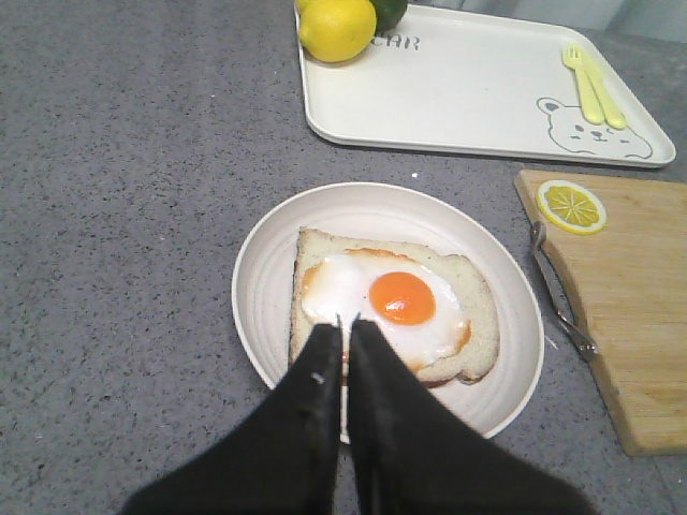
1. What's the range from the camera to the bear drawing @ x=588, y=131?
0.543 m.
2. Quick sanity check: the round white plate @ x=268, y=284 more than 0.8 m out from the camera?
No.
3. I'd like the distance from the camera to the egg-topped slice @ x=392, y=306.
0.321 m.
